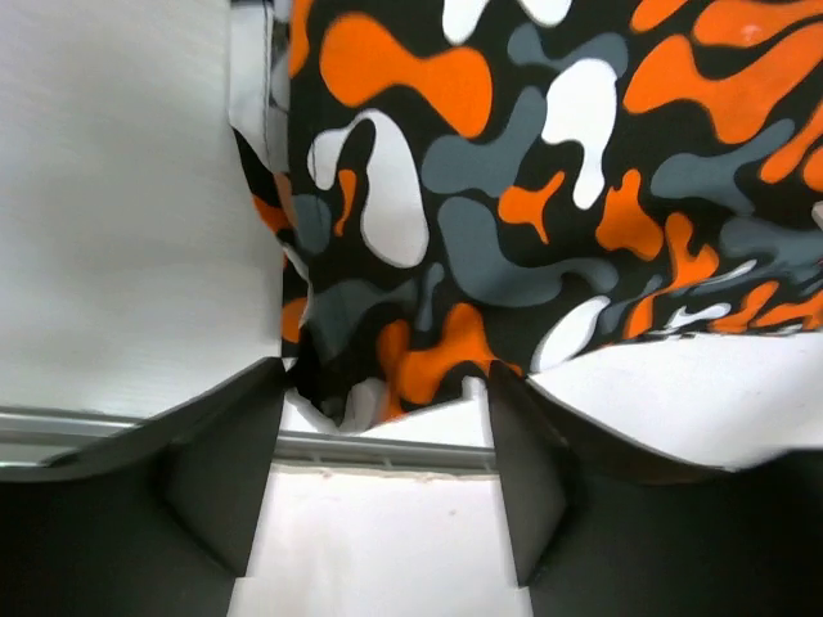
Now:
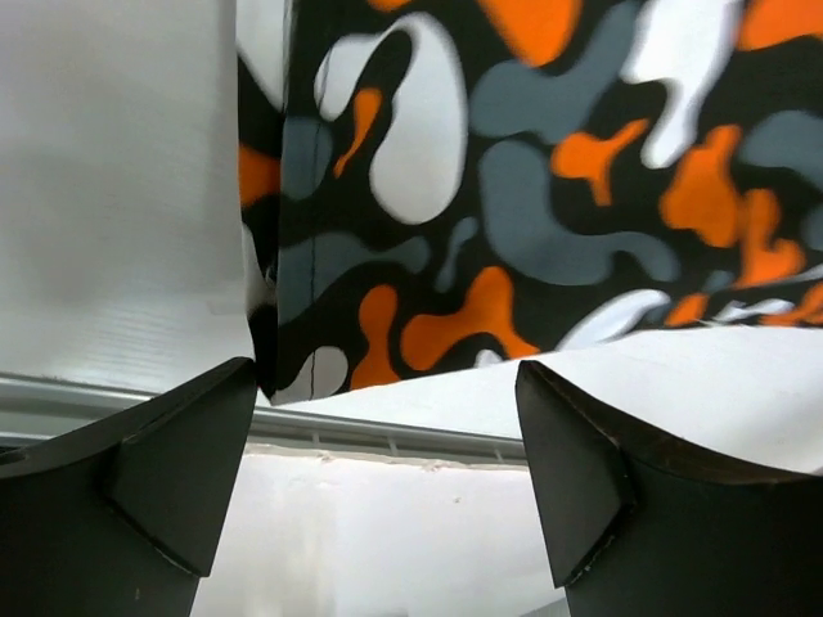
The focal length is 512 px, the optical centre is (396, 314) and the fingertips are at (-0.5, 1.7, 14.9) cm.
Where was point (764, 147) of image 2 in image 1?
[669, 183]
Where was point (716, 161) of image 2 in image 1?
[633, 197]
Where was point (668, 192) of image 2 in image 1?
[598, 224]
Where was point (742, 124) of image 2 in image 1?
[647, 167]
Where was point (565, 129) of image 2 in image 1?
[502, 184]
